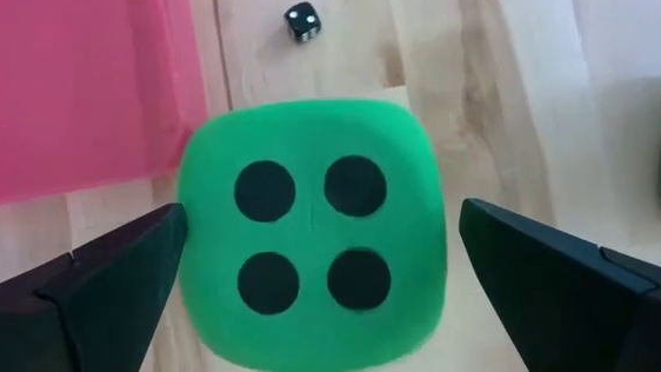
### I'm about to grab the little black die. How wide is it? Use a full sentence.
The estimated width of the little black die is 1.4 centimeters.

### From the camera, how far is the little black die? Use a full sentence.
The photo places the little black die at a depth of 17.7 centimeters.

